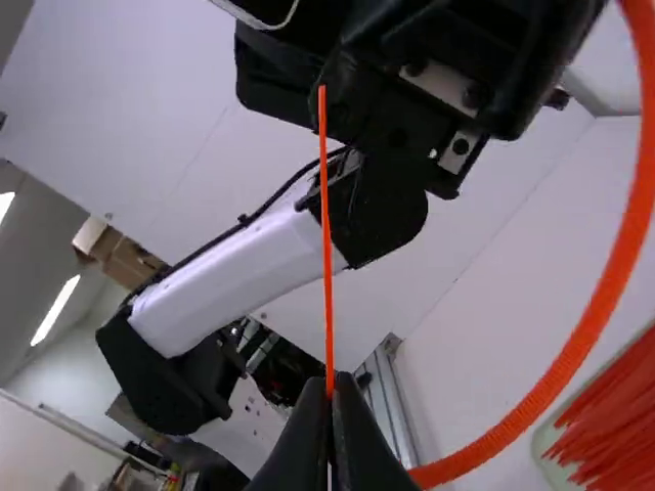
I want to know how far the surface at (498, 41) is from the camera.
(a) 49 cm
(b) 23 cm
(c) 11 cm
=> c
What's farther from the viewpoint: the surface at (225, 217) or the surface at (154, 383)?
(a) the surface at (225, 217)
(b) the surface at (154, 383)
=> a
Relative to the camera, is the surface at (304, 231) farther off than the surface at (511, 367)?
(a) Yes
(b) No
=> b
